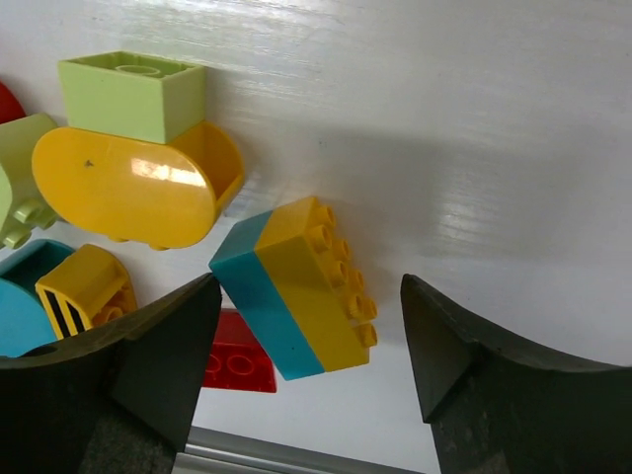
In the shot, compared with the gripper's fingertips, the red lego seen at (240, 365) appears lower.
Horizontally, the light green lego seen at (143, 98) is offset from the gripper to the left.
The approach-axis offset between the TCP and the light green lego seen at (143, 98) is 1.9 centimetres.
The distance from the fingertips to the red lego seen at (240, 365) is 5.9 centimetres.
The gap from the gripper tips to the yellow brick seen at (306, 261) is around 2.2 centimetres.
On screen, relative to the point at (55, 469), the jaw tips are higher.
